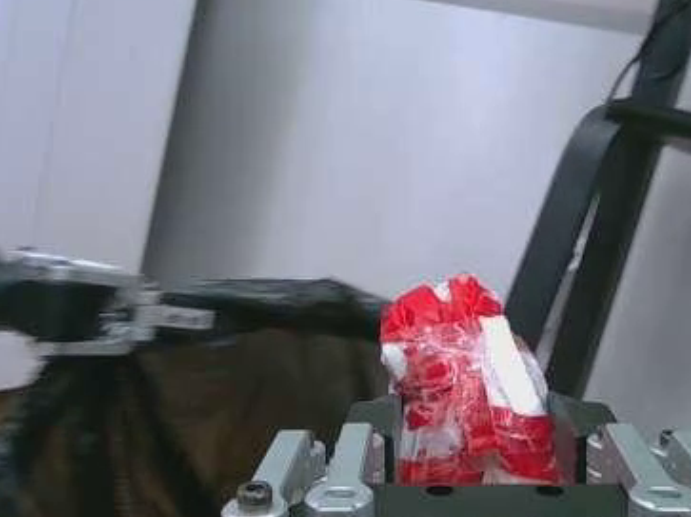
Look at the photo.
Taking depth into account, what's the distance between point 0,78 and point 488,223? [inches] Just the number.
23.3

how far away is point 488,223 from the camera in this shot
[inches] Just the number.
38.1

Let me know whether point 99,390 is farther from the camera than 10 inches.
Yes

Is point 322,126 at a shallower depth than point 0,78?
No

